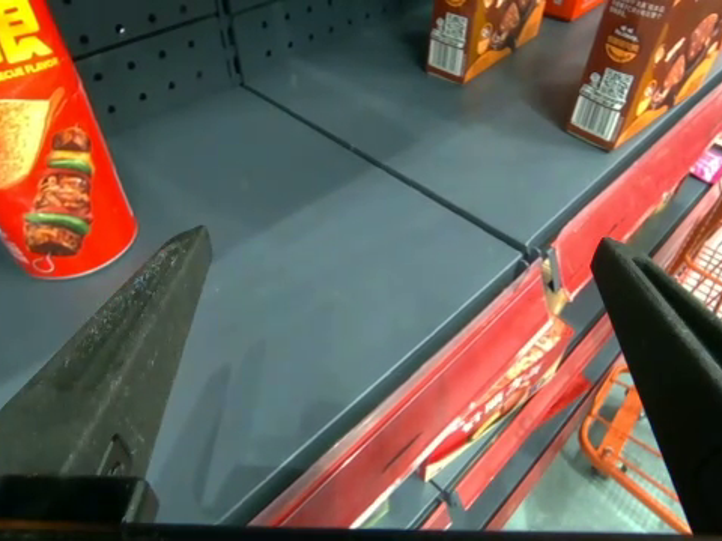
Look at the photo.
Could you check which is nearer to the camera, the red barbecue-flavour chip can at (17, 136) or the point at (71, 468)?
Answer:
point at (71, 468)
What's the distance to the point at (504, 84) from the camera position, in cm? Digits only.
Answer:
40.4
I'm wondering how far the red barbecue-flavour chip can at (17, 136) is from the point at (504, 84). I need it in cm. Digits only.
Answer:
34.2
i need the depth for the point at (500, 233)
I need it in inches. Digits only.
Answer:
11.2
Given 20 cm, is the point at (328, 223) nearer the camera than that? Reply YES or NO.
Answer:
NO
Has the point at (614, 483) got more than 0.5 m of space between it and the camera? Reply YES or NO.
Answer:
YES
